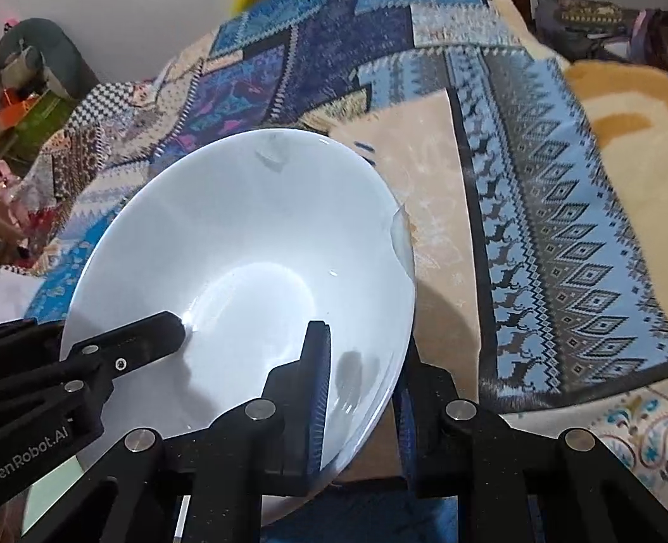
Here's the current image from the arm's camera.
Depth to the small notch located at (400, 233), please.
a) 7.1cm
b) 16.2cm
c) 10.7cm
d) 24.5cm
c)
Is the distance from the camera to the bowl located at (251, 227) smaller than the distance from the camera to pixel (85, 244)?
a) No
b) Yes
b)
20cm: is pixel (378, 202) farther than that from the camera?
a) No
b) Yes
a)
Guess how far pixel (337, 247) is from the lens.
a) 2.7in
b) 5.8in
b)
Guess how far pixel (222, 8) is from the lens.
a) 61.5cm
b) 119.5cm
b)
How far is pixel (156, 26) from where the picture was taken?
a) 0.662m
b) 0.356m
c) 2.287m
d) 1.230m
d)
